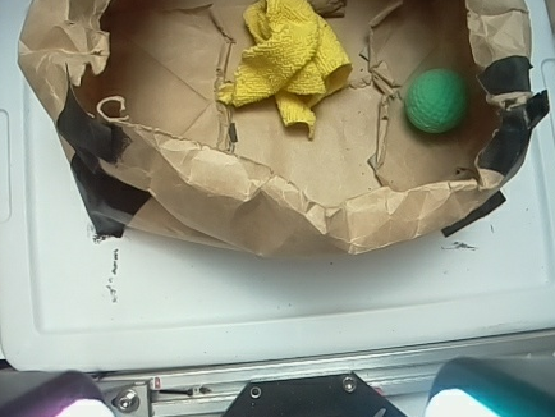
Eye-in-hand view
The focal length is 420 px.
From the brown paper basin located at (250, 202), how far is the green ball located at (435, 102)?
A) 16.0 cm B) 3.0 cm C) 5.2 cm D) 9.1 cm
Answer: A
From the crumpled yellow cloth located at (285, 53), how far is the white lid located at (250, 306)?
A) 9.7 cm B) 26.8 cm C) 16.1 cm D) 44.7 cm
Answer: C
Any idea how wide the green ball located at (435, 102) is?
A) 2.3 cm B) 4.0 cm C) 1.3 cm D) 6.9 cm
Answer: B
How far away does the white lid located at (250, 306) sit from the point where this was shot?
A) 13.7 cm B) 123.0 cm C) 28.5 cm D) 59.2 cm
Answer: C
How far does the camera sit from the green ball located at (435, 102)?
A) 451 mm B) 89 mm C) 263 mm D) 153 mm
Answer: C
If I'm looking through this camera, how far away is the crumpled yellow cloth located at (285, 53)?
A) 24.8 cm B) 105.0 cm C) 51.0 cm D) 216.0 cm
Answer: A
